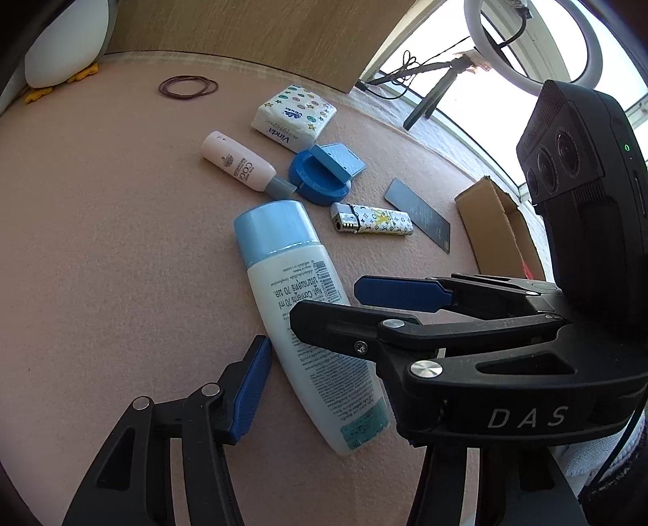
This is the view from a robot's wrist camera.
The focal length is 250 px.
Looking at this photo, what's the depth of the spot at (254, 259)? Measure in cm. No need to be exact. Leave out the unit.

12

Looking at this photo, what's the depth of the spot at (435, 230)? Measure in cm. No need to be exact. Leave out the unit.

25

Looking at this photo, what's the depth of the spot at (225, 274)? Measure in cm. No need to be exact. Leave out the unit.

13

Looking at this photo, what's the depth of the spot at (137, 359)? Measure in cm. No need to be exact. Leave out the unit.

9

